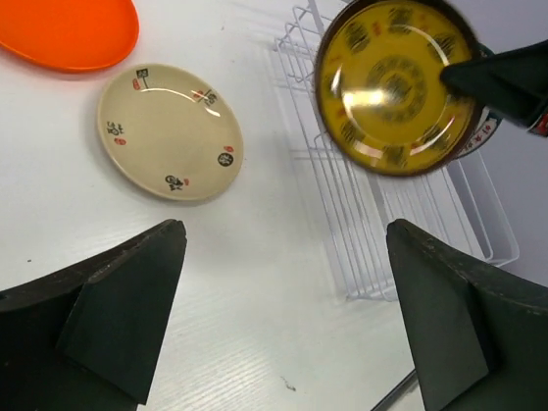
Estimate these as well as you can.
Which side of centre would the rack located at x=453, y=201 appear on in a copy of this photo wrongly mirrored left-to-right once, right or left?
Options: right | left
left
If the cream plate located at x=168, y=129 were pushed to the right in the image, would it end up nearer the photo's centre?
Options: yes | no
yes
